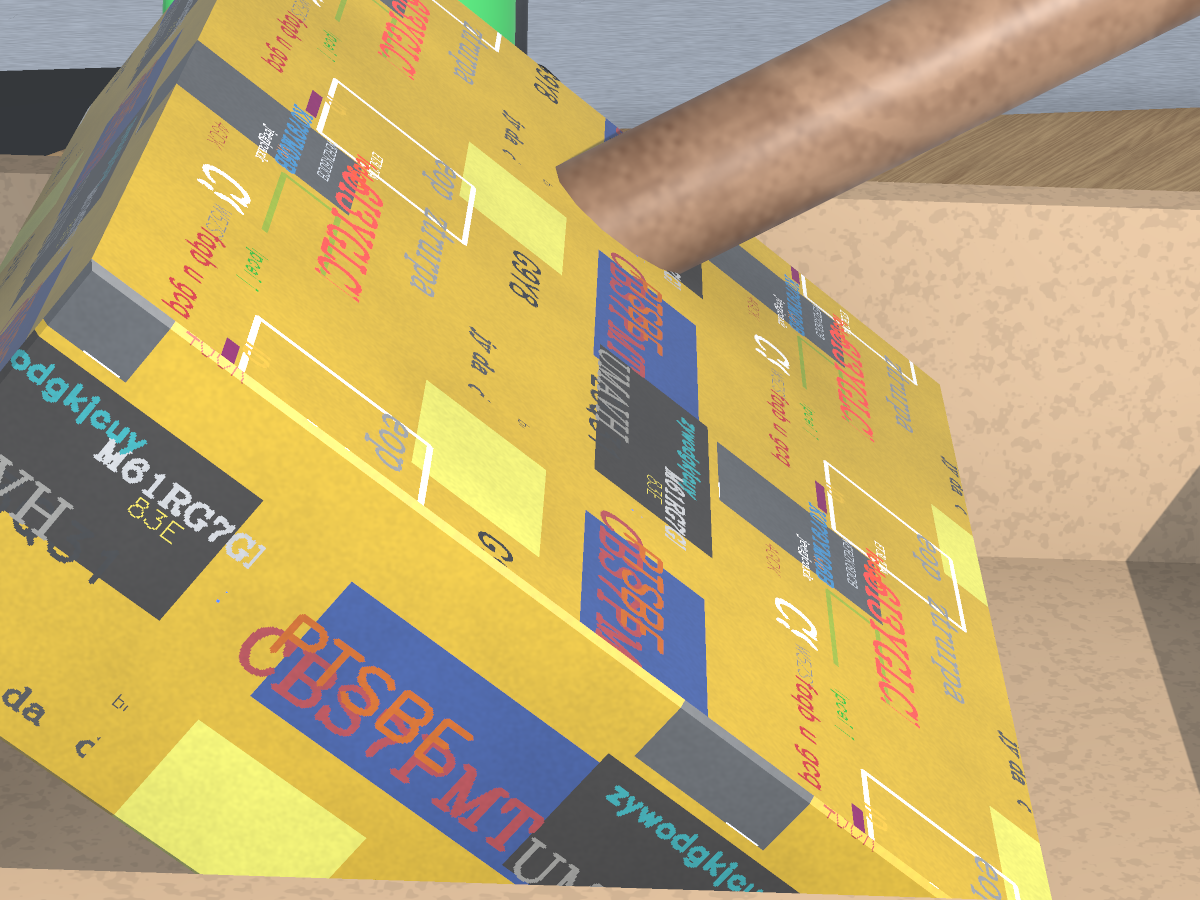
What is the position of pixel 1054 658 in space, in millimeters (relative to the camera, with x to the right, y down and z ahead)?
(82, 38, 556)

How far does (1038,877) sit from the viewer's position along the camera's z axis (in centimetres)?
40.1

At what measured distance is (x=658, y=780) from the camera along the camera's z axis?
368mm

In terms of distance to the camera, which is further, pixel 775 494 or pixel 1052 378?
pixel 1052 378

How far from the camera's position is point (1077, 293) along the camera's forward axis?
0.572 m

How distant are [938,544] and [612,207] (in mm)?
74

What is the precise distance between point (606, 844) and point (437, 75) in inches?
6.28

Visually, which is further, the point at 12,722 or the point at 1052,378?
the point at 1052,378

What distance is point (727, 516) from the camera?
424mm

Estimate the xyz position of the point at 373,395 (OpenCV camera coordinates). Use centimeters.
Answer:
(-2.7, -0.7, 36.9)

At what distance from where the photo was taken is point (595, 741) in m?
0.366

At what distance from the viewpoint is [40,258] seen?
40.7 cm

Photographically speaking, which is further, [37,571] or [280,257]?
[280,257]

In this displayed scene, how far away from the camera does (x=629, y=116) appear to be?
3184mm

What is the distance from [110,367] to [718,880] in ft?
0.317

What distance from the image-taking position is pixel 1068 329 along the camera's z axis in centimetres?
57.5

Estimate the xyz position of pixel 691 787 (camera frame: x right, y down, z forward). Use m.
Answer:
(0.011, 0.040, 0.368)

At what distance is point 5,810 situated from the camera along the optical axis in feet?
1.633

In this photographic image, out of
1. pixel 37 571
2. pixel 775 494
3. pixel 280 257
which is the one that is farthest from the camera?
pixel 775 494

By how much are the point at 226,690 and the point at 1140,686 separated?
231 millimetres

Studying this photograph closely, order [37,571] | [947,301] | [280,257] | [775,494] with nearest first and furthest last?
[37,571] < [280,257] < [775,494] < [947,301]

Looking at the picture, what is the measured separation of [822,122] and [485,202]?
0.063m

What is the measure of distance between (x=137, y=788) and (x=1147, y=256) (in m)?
0.265
